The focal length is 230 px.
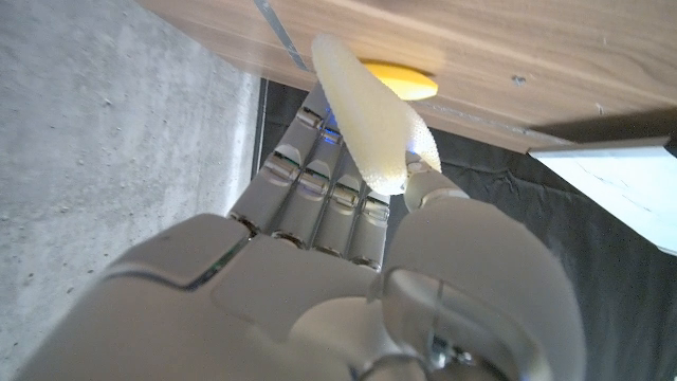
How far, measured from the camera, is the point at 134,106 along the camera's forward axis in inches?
14.39

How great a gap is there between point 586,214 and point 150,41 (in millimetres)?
1154

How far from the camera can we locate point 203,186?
1.965ft

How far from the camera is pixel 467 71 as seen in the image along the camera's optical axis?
0.830ft

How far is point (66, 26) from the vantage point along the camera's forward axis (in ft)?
0.859

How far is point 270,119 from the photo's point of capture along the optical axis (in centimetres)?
73.1

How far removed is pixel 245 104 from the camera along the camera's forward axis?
72.5 centimetres

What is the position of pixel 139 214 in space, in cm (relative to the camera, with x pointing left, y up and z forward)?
(36.5, -2.6, 42.1)

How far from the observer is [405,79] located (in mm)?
285

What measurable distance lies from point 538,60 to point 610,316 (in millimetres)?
1078

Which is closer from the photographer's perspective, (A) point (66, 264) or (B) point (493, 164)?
(A) point (66, 264)

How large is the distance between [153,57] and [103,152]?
0.525ft

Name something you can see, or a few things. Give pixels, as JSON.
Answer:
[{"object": "pale cream folded cloth", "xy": [369, 116]}]

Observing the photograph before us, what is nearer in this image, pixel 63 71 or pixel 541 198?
pixel 63 71

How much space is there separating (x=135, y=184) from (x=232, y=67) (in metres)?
0.362

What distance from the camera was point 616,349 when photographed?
0.830 metres

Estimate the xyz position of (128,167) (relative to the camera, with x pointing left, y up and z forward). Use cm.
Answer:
(34.5, 4.6, 37.9)

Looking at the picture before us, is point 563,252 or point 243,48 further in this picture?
point 563,252
